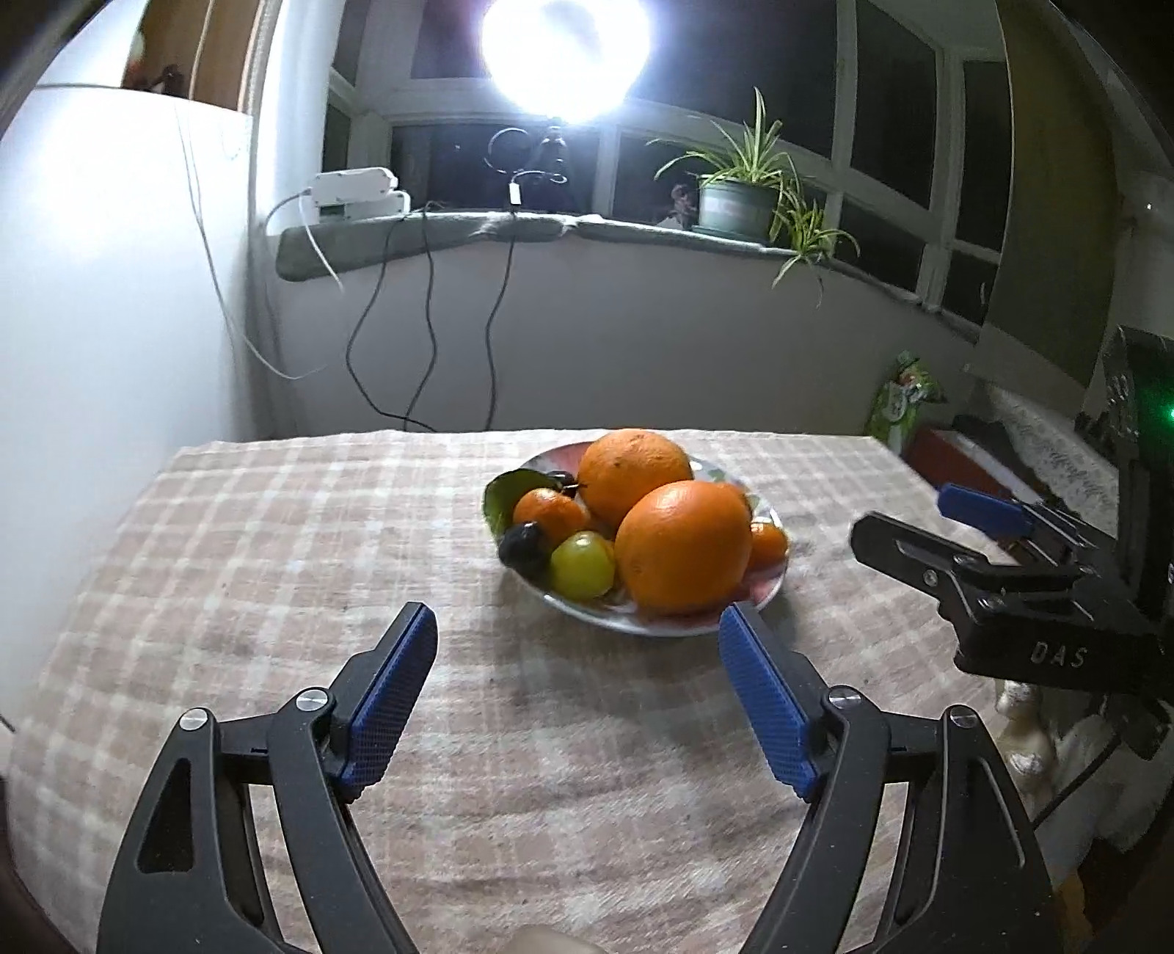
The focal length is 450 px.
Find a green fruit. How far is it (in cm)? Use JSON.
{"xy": [580, 561], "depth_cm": 20.9}
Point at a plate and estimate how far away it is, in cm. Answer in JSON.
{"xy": [617, 614], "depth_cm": 20.9}
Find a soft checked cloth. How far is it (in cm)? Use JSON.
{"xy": [580, 780], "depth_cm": 15.8}
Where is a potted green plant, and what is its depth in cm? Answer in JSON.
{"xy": [743, 190], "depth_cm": 60.0}
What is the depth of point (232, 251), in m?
0.41
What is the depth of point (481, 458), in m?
0.37
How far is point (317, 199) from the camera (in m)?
0.47
